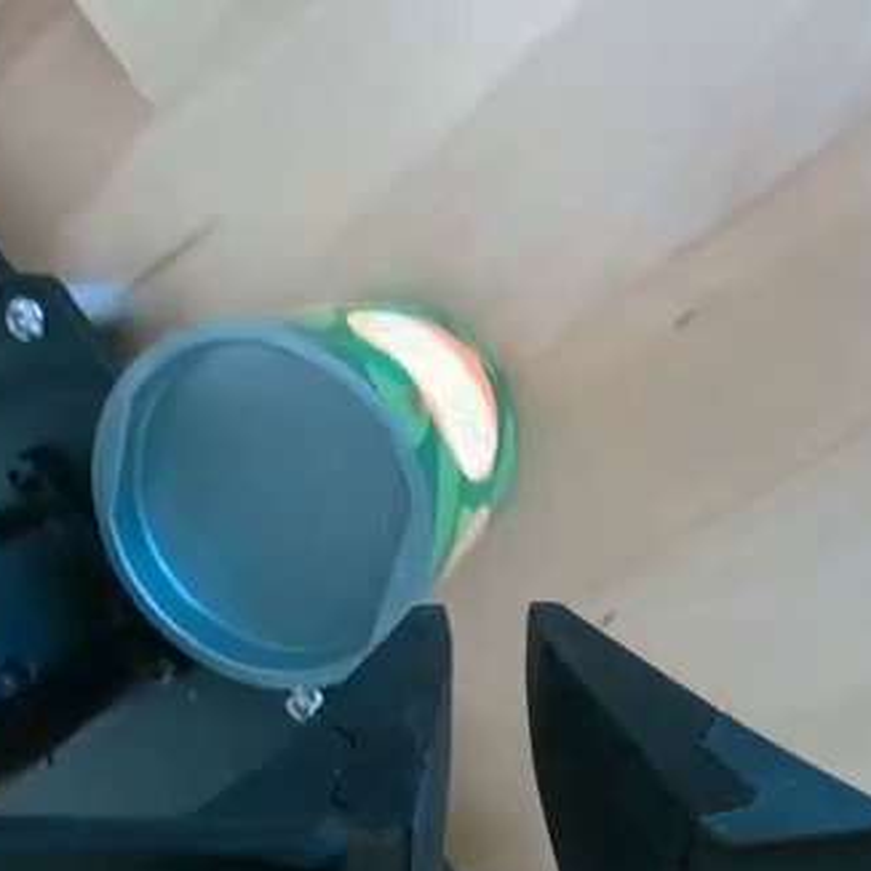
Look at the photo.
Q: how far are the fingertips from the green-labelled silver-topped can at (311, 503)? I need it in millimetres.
54 millimetres
